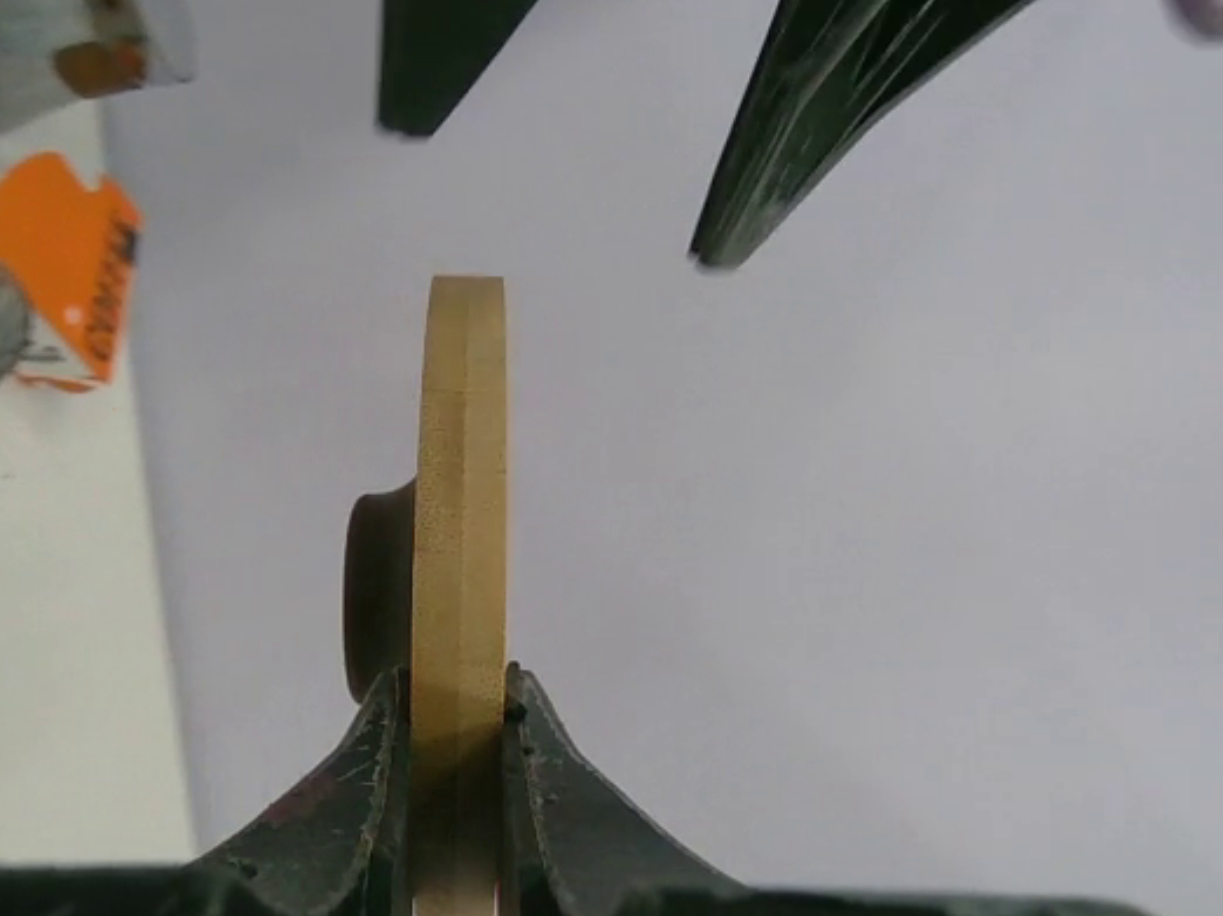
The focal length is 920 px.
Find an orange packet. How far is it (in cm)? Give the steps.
Location: (78, 277)
Opposite edges: (33, 383), (68, 166)
Apparent size = √((68 − 33)² + (383 − 166)²) = 220 px
True size ≈ 12.2 cm
Distance from the camera = focal length × true size / apparent size = 920 × 12.2 / 220 = 51.0 cm
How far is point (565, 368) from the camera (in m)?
0.642
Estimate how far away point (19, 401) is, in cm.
53.4
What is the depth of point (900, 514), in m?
0.625
